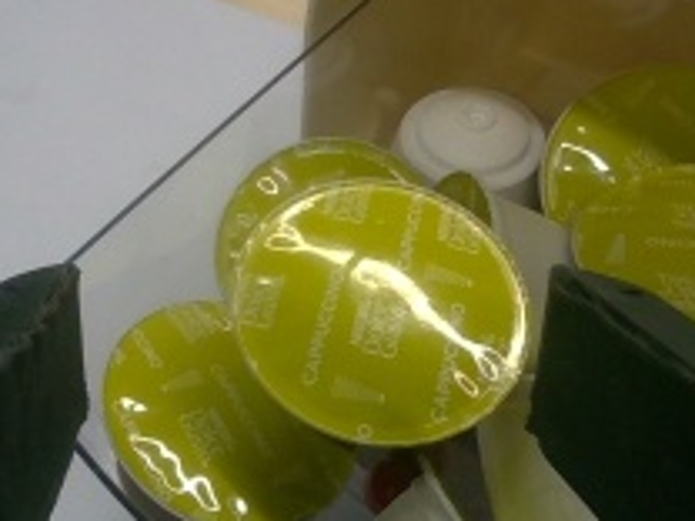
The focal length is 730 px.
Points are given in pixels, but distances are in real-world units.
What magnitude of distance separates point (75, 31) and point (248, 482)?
425mm

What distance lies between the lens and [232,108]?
434 millimetres

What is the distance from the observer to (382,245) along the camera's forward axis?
5.19 inches

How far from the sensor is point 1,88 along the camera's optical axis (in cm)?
41.4

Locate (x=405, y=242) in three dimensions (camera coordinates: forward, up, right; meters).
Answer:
(0.133, 0.003, 0.010)

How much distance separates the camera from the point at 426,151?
185 millimetres

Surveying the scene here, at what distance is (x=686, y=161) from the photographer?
0.175m

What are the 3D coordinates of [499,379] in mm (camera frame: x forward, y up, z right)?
(117, -18, 23)

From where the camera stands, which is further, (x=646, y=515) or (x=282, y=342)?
(x=282, y=342)

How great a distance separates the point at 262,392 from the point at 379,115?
0.318ft

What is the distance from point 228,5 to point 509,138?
396 mm

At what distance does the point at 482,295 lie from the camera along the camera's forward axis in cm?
12.9

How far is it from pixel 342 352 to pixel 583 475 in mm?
45

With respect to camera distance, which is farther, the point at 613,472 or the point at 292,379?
the point at 292,379

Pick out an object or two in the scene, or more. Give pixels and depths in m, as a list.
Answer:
- top capsule (379,312): 0.126 m

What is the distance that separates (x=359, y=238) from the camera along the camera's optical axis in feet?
0.433

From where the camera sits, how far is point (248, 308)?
125mm

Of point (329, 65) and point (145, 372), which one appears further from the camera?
point (329, 65)
